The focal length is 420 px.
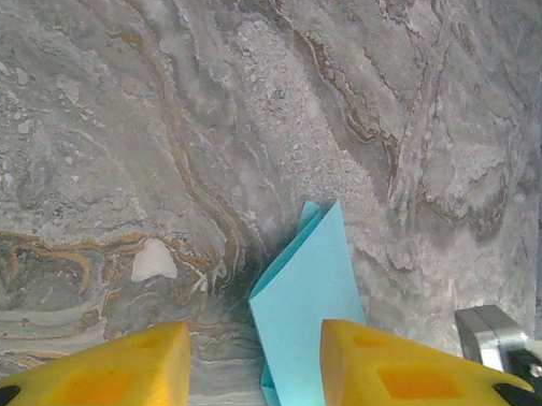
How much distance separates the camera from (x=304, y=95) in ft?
0.782

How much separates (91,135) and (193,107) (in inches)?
1.91

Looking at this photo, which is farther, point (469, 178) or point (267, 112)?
point (469, 178)

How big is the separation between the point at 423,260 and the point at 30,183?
29.9 cm

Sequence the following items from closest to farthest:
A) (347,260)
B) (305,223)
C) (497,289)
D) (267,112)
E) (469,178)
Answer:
(267,112)
(305,223)
(347,260)
(469,178)
(497,289)

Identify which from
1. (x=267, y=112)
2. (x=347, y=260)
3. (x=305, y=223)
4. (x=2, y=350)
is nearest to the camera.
(x=2, y=350)

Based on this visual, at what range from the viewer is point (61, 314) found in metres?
0.149

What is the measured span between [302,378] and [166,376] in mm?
180

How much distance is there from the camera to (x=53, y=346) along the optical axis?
0.483ft

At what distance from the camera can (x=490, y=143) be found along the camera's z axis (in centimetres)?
45.2

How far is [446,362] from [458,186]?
0.355 metres

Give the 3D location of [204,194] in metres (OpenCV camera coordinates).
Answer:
(-0.030, -0.004, 0.192)

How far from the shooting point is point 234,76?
0.202 metres

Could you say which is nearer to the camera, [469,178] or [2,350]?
[2,350]

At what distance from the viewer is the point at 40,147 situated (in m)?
0.141

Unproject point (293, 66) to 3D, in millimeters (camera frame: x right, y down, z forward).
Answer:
(12, -76, 231)

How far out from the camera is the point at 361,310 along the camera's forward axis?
11.21 inches

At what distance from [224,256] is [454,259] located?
0.888 feet

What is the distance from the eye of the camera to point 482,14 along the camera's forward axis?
42.7 cm

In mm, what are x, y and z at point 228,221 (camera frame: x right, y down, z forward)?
(-21, 9, 203)

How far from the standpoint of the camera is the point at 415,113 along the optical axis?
1.088ft

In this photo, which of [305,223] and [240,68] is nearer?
[240,68]

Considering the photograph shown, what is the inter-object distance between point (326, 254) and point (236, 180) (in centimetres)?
7.5
